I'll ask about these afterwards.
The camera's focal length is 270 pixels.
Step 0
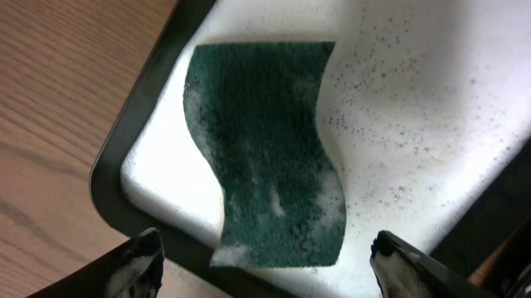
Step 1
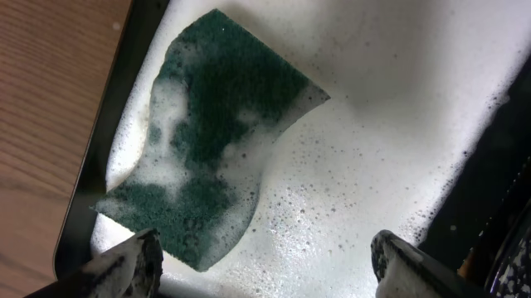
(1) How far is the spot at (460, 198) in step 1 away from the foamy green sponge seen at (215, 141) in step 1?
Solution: 14.9 cm
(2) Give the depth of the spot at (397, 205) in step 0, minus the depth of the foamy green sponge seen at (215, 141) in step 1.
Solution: 3.0 cm
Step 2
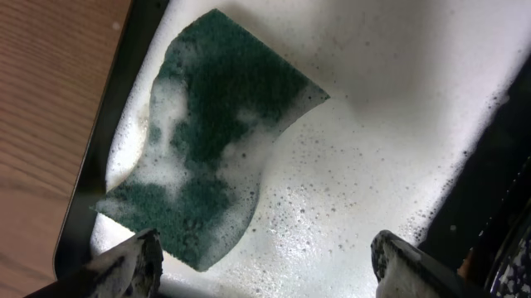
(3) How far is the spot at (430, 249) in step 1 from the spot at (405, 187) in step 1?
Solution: 4.4 cm
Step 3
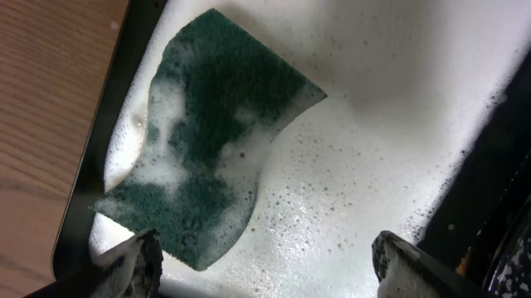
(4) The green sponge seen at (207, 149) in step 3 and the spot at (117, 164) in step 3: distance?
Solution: 7.1 cm
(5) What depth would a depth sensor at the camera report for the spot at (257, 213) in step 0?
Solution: 15.3 cm
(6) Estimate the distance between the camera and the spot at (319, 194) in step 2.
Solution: 16.6 cm
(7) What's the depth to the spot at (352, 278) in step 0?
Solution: 18.0 cm
